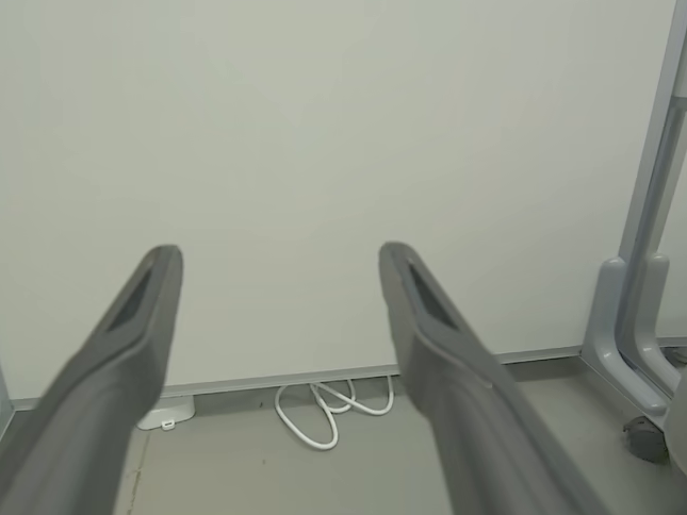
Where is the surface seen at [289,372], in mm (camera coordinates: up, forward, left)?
(-178, 815, 84)

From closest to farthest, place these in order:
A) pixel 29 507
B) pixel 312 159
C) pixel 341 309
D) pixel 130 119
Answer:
pixel 29 507, pixel 130 119, pixel 312 159, pixel 341 309

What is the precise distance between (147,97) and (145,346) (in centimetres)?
59.5

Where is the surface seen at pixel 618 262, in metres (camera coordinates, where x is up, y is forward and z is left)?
(-0.006, 0.852, -0.430)

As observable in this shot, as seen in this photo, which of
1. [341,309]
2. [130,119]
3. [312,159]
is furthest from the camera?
[341,309]

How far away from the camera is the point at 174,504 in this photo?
0.688 m

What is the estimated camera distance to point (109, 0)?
545 mm

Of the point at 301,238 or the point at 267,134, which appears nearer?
the point at 267,134

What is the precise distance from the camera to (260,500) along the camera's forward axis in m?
0.706

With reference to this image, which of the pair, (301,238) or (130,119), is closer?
(130,119)

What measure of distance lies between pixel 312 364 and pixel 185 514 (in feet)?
0.887

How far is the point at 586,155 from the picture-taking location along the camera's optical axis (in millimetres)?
762

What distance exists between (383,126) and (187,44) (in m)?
0.266

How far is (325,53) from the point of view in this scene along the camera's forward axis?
623mm

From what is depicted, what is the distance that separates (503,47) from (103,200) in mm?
550

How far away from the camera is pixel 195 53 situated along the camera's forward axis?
59.0 cm

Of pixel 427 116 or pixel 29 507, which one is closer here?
pixel 29 507

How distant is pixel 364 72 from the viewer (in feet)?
2.107

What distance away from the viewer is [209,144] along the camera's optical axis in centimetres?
63.9

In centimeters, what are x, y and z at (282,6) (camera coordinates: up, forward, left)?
(29.6, 58.8, 7.0)

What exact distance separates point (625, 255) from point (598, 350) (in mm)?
165

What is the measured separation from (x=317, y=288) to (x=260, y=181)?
18.4 cm

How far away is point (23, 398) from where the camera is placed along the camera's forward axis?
738 mm
